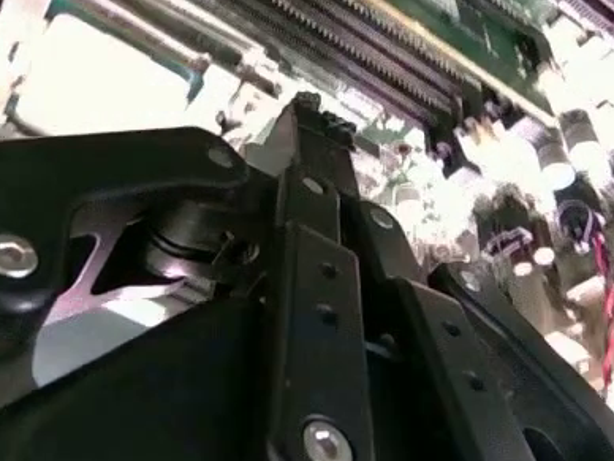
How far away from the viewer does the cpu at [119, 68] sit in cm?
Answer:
15.6 cm
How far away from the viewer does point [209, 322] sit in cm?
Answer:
8.1 cm
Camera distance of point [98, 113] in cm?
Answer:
16.8 cm
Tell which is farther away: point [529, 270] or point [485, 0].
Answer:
point [529, 270]
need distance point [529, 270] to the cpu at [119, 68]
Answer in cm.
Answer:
13.3 cm
